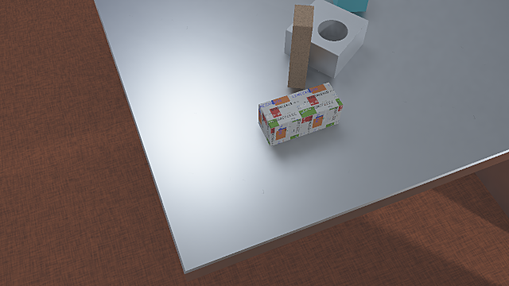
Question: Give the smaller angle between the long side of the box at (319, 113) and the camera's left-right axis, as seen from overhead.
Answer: 22°.

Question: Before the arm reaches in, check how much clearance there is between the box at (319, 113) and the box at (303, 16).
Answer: 0.031 m.

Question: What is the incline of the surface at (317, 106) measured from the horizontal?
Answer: 0°.

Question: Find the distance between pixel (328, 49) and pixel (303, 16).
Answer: 0.081 m.

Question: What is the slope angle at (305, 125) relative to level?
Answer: 90°.

